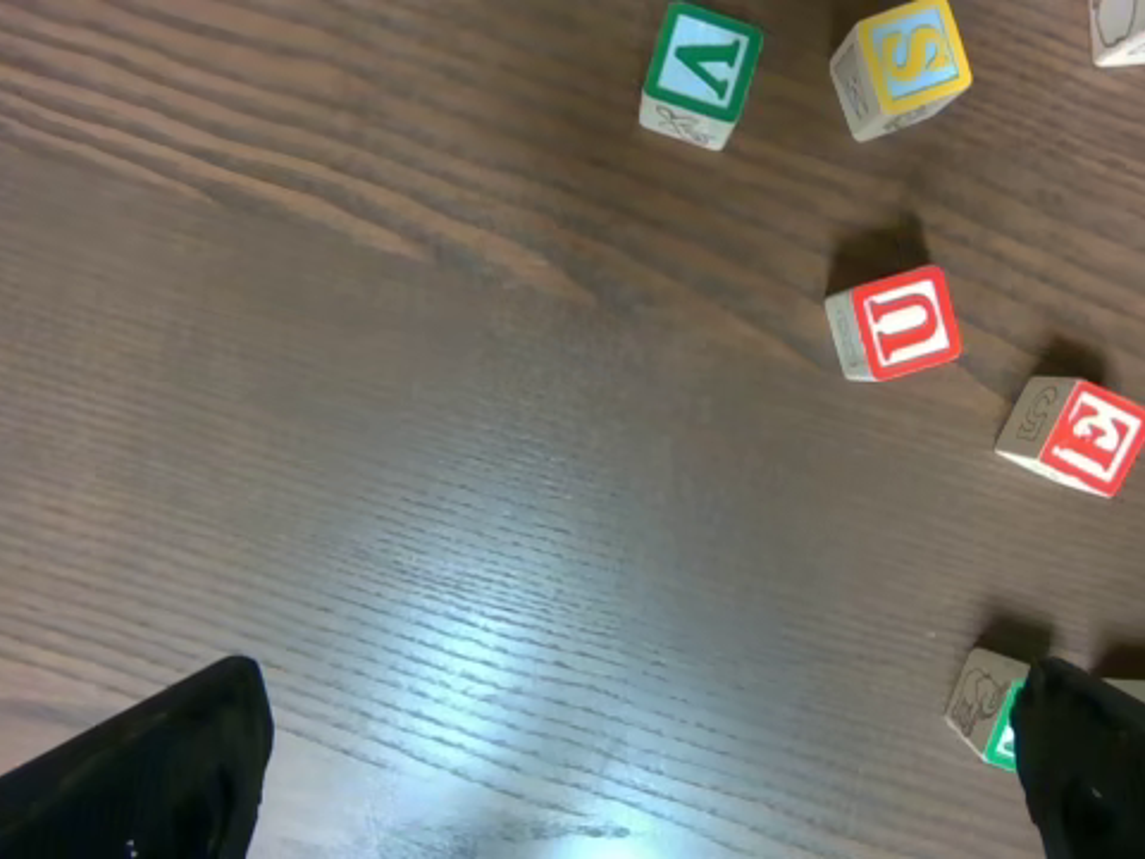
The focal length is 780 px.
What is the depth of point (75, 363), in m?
0.263
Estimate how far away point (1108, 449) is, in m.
0.246
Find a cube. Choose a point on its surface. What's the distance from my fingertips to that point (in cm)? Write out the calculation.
Where the fingertips would meet: at (628, 705), depth ≈ 9.5 cm
Cube: at (695, 91), depth ≈ 23.3 cm
Ahead = object depth - fingertip depth = 23.3 - 9.5 = 13.8 cm
Right of the fingertips ≈ 1.9 cm
Down from the fingertips ≈ -13.6 cm
Distance = √(ahead² + right² + down²) = √(13.8² + 1.9² + (-13.6)²) = 19.5 cm
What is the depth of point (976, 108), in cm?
26.6
